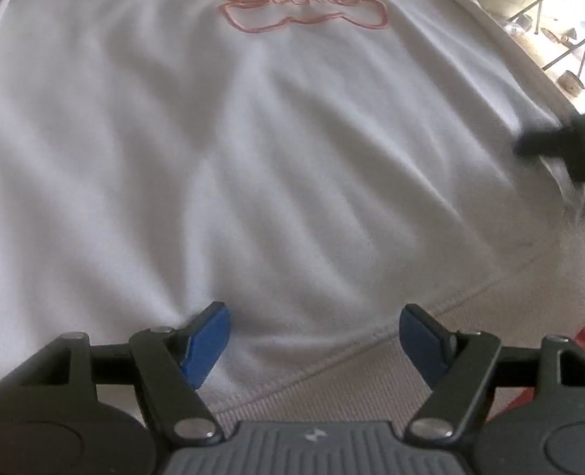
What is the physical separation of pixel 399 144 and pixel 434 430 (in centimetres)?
20.5

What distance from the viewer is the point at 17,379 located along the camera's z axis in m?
0.07

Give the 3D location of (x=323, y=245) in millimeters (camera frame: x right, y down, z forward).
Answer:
(15, 4, 194)

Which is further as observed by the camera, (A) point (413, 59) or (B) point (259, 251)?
(A) point (413, 59)

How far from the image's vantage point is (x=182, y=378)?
3.11 inches

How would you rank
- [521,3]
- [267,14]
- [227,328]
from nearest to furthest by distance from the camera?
1. [227,328]
2. [267,14]
3. [521,3]

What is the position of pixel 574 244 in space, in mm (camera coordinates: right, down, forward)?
(204, 8, 242)

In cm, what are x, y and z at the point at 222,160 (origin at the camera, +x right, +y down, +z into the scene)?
(-3.6, -3.8, 20.0)

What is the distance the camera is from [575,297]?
218 mm

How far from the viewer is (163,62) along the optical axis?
0.22 m

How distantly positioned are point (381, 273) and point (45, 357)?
0.504 feet

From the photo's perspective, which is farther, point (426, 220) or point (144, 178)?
point (426, 220)

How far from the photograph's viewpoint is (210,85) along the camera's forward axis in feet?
0.73

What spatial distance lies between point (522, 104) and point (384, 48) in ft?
0.47

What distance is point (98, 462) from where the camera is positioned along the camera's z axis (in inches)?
2.00

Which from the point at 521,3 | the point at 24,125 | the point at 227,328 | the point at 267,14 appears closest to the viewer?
the point at 227,328

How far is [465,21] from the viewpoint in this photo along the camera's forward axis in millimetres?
354

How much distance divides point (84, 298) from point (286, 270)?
9.0cm

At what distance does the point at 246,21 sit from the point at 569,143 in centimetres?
24.2

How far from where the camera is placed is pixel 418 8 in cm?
33.5

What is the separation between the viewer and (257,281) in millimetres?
177

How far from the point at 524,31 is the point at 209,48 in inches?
80.15
